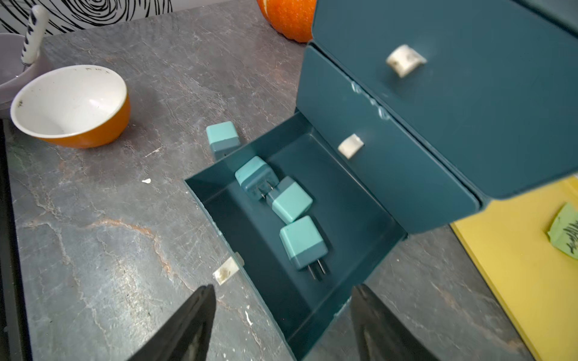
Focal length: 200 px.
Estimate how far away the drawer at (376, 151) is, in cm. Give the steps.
Physical size ≈ 18.1 cm
Edge pixels: (300, 78), (449, 221)
Size in pixels = sqrt((449 - 300)^2 + (221 - 78)^2) = 207 px
Depth = focal length * physical size / size in pixels = 200 * 18.1 / 207 = 17.5 cm
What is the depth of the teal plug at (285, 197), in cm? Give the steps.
Physical size ≈ 4.5 cm
Edge pixels: (276, 187), (301, 214)
Size in pixels = sqrt((301 - 276)^2 + (214 - 187)^2) = 37 px
Depth = focal length * physical size / size in pixels = 200 * 4.5 / 37 = 24.3 cm
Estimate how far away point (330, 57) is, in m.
0.18
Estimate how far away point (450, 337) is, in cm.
22.5
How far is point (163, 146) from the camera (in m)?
0.29
